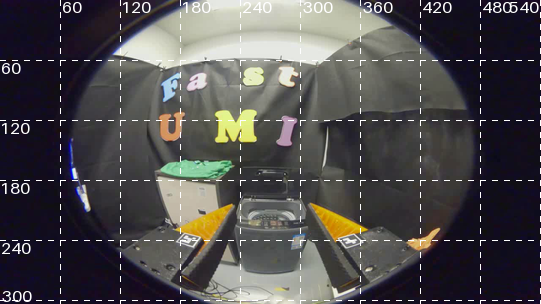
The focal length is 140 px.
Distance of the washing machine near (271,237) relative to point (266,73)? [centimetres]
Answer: Straight line: 142.5 centimeters.
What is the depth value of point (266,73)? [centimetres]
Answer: About 107.8 centimeters from the camera.
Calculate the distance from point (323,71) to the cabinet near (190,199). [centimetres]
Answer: Roughly 149.4 centimeters.
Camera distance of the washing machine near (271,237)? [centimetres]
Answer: Roughly 50.1 centimeters.
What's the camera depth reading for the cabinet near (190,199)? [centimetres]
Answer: About 50.7 centimeters from the camera.
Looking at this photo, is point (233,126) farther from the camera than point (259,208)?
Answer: yes
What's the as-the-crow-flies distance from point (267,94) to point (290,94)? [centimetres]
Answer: Roughly 21.6 centimeters in a straight line.
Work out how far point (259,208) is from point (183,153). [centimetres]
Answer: About 89.4 centimeters, straight-line.
